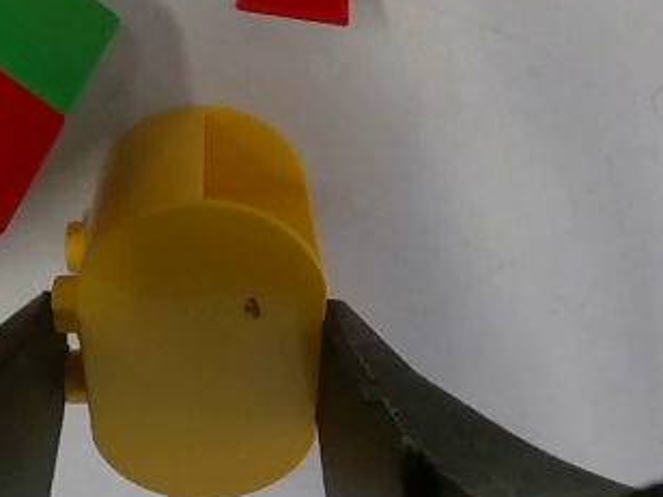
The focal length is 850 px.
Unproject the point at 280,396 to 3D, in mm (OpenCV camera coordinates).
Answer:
(-8, 23, 135)

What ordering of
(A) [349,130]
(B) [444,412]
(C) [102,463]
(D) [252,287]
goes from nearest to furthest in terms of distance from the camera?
(B) [444,412] < (D) [252,287] < (A) [349,130] < (C) [102,463]

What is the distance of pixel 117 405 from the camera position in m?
0.133

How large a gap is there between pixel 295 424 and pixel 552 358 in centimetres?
7.1

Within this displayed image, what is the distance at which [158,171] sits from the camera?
0.125m

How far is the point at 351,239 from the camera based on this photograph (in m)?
0.162

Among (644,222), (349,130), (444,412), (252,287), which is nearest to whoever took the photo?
(444,412)

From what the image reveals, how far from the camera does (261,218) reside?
4.65 inches

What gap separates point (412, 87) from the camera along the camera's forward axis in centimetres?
14.5

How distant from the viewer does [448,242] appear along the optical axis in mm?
165

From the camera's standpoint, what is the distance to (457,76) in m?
0.145

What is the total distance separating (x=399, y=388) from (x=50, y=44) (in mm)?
62

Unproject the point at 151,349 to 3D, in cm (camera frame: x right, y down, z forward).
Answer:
(-2.8, 1.6, 12.8)

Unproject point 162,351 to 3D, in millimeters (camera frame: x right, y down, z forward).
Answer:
(-26, 16, 129)

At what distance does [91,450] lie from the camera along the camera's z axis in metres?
0.186

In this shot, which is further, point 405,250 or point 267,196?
point 405,250

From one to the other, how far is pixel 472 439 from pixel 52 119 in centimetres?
6.2

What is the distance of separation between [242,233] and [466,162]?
53 mm

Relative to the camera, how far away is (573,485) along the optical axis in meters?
0.073

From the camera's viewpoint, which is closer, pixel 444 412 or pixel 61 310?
pixel 444 412

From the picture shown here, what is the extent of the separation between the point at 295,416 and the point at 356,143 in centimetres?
4.8

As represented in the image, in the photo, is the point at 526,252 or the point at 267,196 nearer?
the point at 267,196

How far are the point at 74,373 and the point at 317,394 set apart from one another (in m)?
0.040
